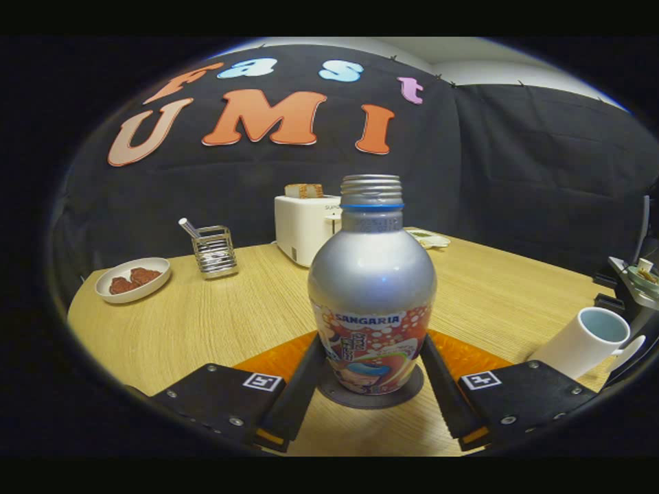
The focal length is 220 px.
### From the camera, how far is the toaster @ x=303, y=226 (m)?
0.39

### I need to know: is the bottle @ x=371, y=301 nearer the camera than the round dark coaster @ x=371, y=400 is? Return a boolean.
true

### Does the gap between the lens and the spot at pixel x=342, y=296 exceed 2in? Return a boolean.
true

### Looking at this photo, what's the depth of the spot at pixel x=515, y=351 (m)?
0.15

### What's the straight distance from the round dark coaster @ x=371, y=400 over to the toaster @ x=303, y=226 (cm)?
32

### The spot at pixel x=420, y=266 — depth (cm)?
9

